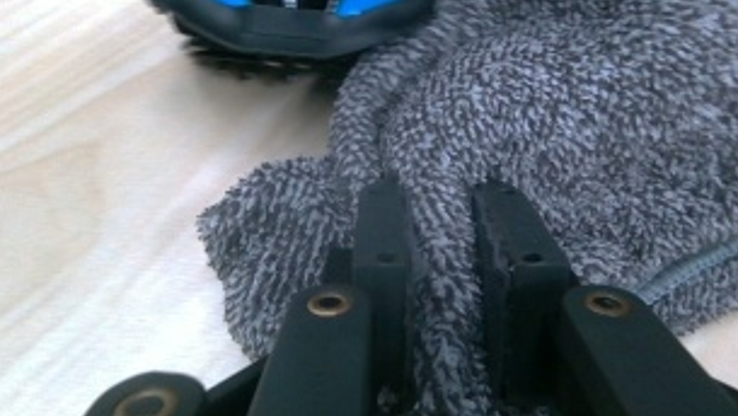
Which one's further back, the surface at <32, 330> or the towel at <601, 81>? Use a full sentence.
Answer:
When the surface at <32, 330> and the towel at <601, 81> are compared by camera distance, the farther is the surface at <32, 330>.
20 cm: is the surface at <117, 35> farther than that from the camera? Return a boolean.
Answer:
False
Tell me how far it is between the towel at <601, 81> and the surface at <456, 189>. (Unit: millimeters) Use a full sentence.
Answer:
The real-world distance between the towel at <601, 81> and the surface at <456, 189> is approximately 37 mm.
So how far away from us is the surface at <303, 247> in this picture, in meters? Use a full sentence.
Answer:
From the viewpoint of this photo, the surface at <303, 247> is 0.098 m away.
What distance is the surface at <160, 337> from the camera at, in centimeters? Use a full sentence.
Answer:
From the lens, the surface at <160, 337> is about 12.1 cm away.
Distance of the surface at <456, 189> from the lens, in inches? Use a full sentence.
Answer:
The distance between the lens and the surface at <456, 189> is 3.7 in.
